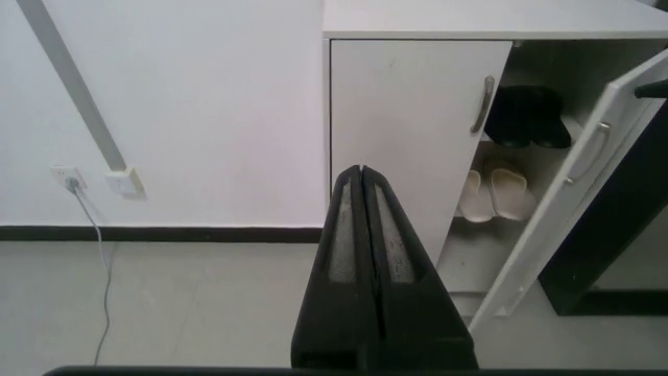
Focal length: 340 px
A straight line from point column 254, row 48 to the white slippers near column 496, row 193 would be 67.9cm long.
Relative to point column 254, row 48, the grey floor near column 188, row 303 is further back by 28.0cm.
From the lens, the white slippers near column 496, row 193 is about 86.0cm away.
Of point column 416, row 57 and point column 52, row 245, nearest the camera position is point column 416, row 57.
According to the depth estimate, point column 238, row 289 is 108.0cm from the camera.
